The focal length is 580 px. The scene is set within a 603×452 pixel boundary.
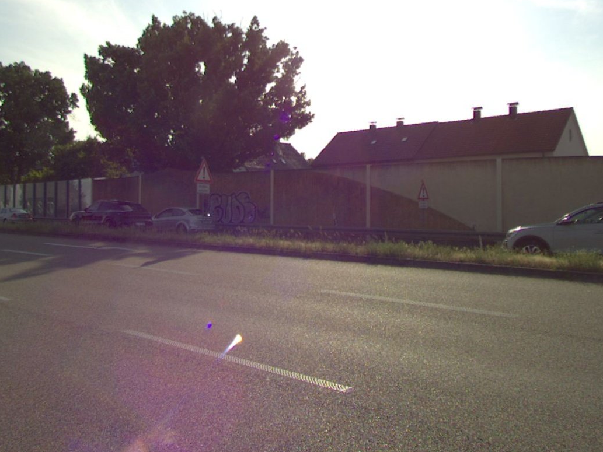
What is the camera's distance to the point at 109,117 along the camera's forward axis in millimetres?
40007

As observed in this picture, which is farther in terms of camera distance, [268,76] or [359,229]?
[268,76]

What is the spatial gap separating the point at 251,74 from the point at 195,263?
2707 cm

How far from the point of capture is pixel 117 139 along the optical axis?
132 feet

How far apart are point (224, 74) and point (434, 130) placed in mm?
23763

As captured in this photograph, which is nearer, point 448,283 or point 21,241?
point 448,283

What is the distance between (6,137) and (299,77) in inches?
1295

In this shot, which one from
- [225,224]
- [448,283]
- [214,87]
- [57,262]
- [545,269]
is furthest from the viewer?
[214,87]

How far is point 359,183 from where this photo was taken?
90.6 ft

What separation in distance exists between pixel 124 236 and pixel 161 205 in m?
17.6

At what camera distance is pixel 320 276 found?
447 inches

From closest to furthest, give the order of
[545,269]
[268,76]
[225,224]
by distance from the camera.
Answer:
[545,269] → [225,224] → [268,76]

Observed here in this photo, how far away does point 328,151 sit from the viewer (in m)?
57.6

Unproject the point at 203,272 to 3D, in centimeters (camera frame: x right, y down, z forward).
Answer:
(-209, 95, 1229)

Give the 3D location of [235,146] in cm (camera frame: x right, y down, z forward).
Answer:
(-460, -535, 3989)

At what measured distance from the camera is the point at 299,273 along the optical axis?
472 inches

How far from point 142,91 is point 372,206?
17.6 m

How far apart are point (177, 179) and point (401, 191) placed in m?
15.7

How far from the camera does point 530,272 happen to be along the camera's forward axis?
37.1 ft

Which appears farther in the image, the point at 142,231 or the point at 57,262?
the point at 142,231

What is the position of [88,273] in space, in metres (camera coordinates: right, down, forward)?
(-4.43, 0.97, 11.85)

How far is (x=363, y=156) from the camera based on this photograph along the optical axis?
53.7 meters

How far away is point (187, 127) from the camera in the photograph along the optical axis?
36.0m
